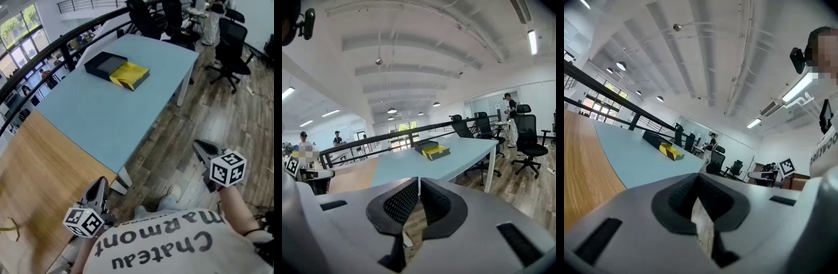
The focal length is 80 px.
**I need the actual distance from the box at (666, 151) to the spot at pixel (688, 106), not the on-screen one. Report lengths in centimetres. A rough figure will do. Return JSON.**
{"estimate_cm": 549}

**Tell me the distance from the viewpoint to the box at (666, 151). Report lengths in centimetres. A rough figure will do. Return JSON.**
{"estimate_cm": 64}

**At what distance from the camera does the spot at pixel (673, 72) appear (centimetres)? A rough figure will do. Return JSON.**
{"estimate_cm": 366}

**So how far away from us is the spot at pixel (719, 168) in this picture (centimetres)? A rough figure will do. Return JSON.**
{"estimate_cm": 231}

